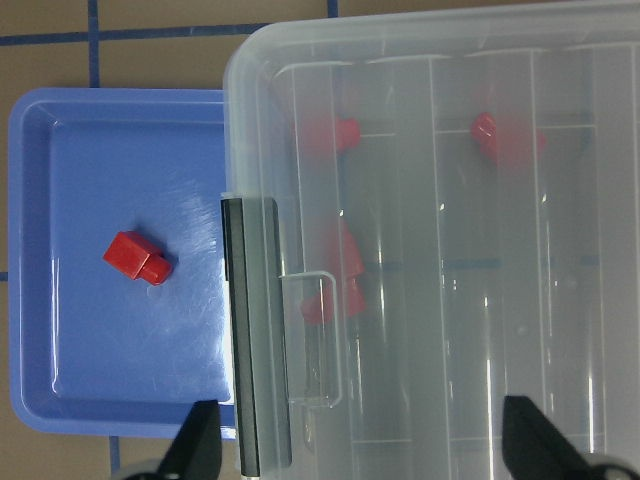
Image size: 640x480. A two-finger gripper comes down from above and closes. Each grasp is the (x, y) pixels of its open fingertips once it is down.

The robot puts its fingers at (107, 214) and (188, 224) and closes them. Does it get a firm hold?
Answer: No

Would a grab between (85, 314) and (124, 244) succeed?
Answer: No

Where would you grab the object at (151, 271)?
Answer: [[128, 282], [159, 237]]

